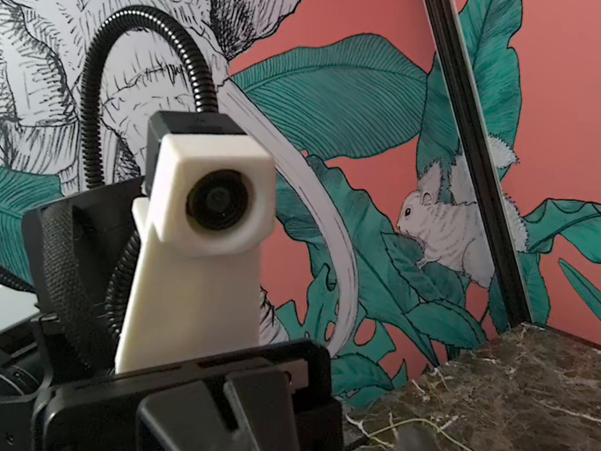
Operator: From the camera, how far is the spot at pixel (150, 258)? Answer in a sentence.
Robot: The camera is 15 centimeters from the spot at pixel (150, 258).
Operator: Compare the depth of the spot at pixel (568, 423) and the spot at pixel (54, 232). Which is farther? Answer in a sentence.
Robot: The spot at pixel (568, 423) is further.
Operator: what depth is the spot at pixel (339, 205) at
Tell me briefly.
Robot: Roughly 79 centimeters.
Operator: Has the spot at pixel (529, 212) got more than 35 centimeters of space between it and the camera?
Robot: yes
